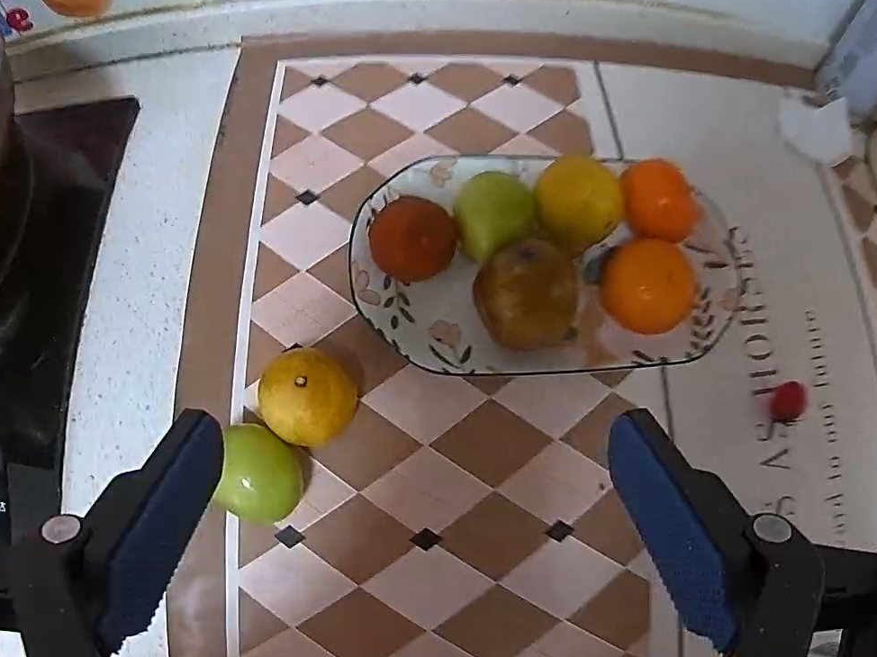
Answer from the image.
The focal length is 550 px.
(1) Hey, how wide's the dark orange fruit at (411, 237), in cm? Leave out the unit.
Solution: 5.2
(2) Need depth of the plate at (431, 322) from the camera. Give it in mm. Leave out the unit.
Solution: 353
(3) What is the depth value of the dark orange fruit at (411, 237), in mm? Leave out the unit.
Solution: 326
